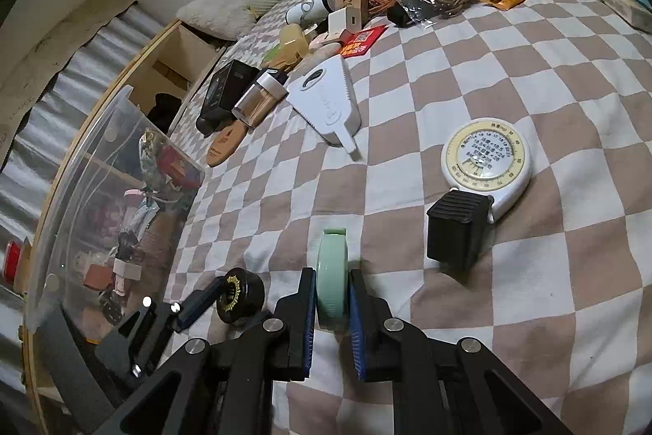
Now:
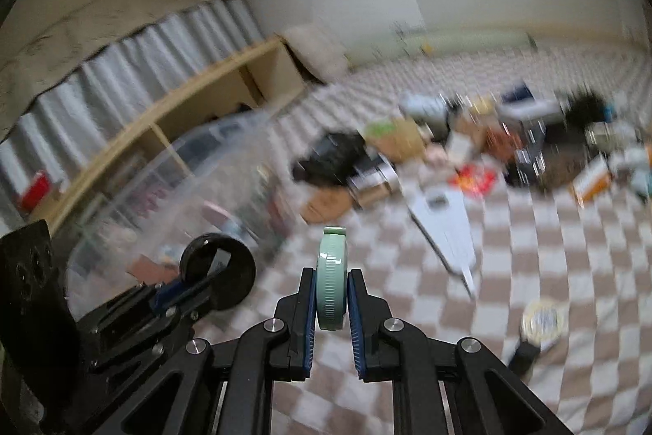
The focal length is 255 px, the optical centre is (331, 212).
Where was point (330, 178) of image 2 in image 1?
[228, 117]
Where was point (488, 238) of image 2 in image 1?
[376, 85]
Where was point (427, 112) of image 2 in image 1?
[305, 8]
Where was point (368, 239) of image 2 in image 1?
[255, 152]
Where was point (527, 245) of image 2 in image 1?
[433, 72]
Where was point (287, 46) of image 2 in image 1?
[186, 25]
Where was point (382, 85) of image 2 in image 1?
[282, 16]
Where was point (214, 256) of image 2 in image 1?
moved
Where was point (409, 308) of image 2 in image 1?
[287, 206]
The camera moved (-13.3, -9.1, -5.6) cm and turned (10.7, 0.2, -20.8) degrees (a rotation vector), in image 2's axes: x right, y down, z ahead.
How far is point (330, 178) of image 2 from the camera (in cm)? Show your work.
Match in image 1: (228, 117)
Lens distortion: too large to triangulate
Depth ≈ 49.9 cm
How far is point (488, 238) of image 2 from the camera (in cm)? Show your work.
Match in image 1: (376, 85)
Lens distortion: too large to triangulate
Depth ≈ 29.0 cm
